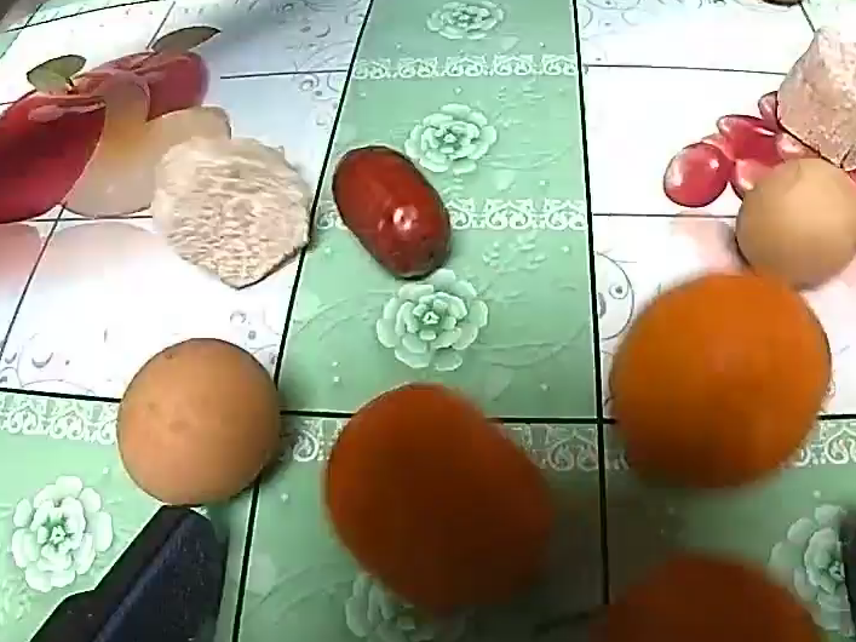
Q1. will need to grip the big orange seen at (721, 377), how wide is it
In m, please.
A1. roughly 0.034 meters

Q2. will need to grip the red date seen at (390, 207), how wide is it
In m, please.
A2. roughly 0.017 meters

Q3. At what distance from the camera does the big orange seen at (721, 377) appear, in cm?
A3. roughly 10.5 centimeters

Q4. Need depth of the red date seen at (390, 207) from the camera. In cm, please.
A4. roughly 13.5 centimeters

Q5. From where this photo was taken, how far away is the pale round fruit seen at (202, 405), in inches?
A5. roughly 4.1 inches

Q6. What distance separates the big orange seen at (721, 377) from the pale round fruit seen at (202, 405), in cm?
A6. roughly 7.7 centimeters

